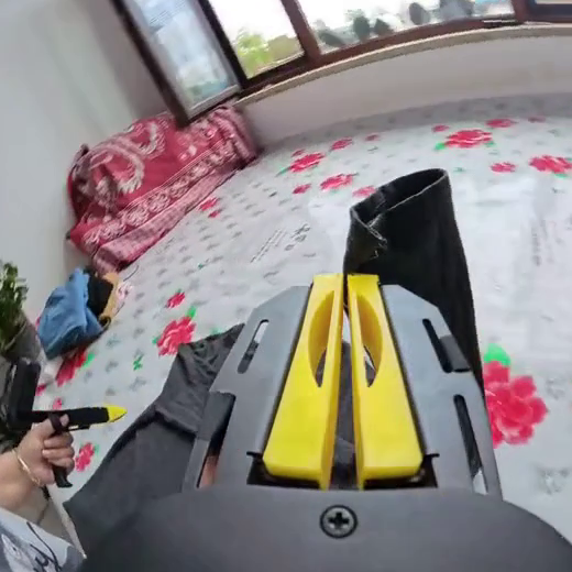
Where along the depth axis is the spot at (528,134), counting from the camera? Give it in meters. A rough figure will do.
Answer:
Approximately 0.75 m.
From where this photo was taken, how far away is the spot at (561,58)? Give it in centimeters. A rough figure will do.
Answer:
Roughly 71 cm.
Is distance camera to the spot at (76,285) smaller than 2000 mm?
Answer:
yes
